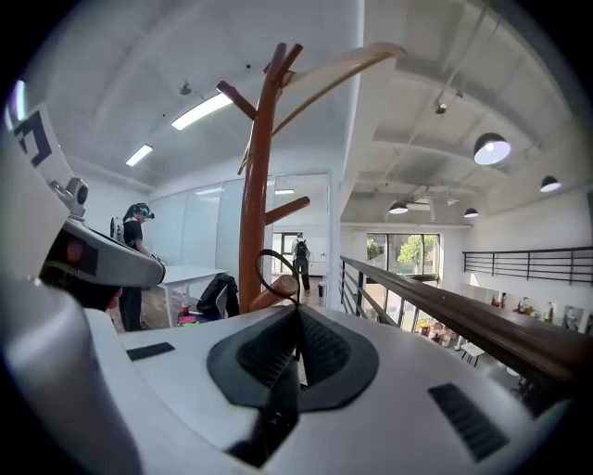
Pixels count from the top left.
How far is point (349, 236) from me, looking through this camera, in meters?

4.63

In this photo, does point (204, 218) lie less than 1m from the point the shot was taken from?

No

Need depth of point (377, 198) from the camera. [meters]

4.35

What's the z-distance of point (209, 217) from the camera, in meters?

2.50

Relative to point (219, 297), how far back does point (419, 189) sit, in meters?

2.62

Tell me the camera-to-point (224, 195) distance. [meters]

2.48

